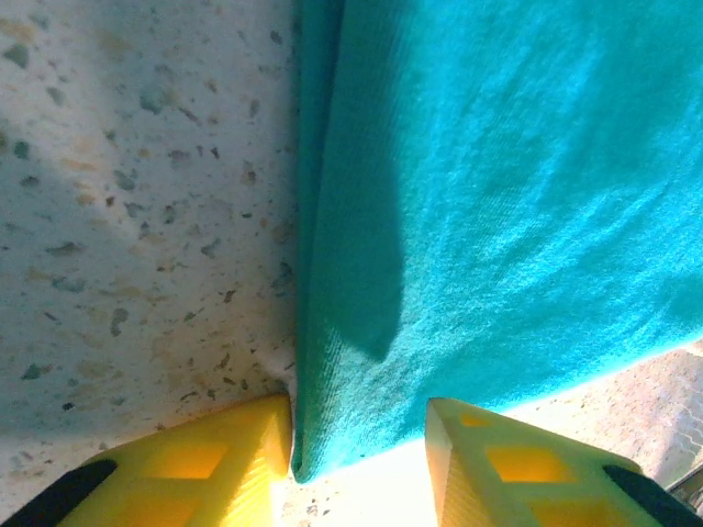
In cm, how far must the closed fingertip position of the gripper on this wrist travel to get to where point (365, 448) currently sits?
1.8

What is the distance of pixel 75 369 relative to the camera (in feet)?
0.217

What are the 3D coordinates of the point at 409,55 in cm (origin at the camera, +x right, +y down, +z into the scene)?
(0.9, -3.2, 6.5)

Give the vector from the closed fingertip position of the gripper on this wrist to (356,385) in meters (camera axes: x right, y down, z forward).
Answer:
(0.000, -0.007, 0.002)

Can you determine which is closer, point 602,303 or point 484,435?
point 484,435

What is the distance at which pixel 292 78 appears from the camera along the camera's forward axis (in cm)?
6.3

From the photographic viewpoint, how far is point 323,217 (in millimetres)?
73

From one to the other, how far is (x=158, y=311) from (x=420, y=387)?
0.066m

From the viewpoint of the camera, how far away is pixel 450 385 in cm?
11.3

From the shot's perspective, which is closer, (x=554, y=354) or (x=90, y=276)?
(x=90, y=276)

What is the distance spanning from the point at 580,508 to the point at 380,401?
0.051 m

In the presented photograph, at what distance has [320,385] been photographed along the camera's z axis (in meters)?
0.089

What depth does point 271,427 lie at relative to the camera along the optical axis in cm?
7.6

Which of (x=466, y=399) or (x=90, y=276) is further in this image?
(x=466, y=399)

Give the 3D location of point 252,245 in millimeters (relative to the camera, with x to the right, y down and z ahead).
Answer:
(-17, -3, 72)

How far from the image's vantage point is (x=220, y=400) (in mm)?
83

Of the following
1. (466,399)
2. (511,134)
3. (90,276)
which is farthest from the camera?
(466,399)

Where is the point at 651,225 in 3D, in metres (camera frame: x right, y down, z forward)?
(0.087, -0.011, 0.122)

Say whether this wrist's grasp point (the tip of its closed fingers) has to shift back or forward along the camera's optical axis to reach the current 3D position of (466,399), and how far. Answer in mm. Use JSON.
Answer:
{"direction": "forward", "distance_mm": 25}

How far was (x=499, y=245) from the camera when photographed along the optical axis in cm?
9.8

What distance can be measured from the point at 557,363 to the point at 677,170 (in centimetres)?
6.4

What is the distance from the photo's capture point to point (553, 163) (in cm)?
9.4

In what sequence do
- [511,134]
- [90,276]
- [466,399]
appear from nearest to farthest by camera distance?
[90,276] < [511,134] < [466,399]

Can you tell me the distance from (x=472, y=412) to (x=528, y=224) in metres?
0.045

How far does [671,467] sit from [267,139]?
0.403m

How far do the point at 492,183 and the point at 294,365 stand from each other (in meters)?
0.056

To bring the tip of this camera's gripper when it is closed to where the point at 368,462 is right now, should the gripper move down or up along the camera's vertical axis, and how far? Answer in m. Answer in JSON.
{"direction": "down", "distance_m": 0.021}
